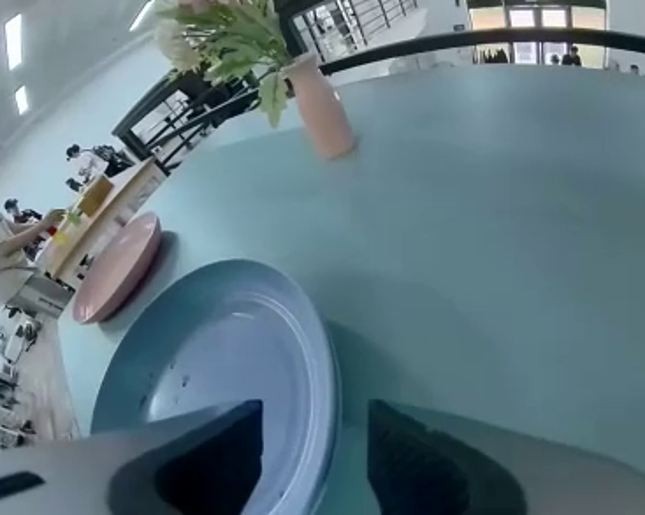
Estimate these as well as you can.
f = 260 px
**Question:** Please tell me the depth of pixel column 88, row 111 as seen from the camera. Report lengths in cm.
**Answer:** about 368.9cm

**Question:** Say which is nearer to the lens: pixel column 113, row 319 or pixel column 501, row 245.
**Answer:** pixel column 501, row 245

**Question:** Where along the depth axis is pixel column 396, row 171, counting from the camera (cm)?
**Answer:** about 28.2cm

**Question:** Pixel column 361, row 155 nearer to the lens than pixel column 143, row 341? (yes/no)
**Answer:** no

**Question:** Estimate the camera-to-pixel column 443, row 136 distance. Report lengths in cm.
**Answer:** about 29.0cm

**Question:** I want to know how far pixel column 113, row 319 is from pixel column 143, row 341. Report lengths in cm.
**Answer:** about 19.2cm

